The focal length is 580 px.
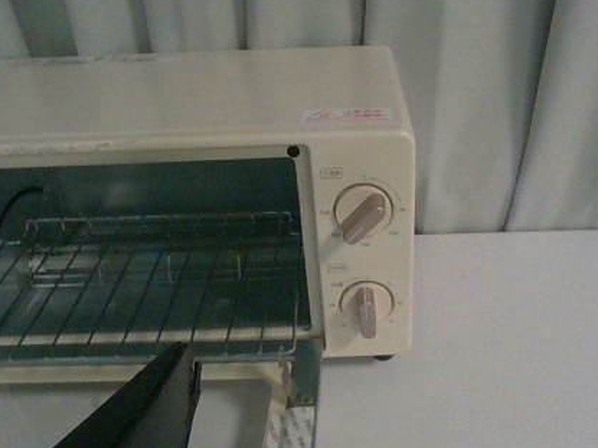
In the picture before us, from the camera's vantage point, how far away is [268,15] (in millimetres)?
480

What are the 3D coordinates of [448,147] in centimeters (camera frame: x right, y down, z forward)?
(13.9, -7.1, 52.3)

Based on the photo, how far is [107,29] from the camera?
0.50 meters

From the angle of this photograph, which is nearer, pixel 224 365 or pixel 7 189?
pixel 224 365

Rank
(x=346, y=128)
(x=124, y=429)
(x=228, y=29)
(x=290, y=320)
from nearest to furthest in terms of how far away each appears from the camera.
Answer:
(x=124, y=429)
(x=346, y=128)
(x=290, y=320)
(x=228, y=29)

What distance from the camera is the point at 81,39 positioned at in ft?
1.65

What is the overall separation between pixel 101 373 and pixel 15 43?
11.45 inches

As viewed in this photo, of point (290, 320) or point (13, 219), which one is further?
point (13, 219)

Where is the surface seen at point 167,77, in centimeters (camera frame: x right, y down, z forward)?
(-9.8, -11.1, 44.4)

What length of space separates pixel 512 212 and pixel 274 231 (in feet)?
0.77

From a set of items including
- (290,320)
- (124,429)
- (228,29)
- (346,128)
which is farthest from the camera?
(228,29)

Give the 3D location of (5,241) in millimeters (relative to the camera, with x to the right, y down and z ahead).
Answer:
(-247, 14, 509)

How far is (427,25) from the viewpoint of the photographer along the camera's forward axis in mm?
466

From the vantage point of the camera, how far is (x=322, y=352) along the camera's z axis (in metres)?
0.41

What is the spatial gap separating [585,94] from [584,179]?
9.0 centimetres

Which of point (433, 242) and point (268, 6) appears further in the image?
point (433, 242)

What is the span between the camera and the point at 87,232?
53.4cm

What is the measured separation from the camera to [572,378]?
0.40 meters

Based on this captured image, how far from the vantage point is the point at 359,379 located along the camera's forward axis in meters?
0.42

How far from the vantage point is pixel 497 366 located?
0.42 meters

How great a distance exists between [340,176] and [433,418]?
0.18m

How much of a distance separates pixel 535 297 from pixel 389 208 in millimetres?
214

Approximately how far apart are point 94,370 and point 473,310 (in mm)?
301
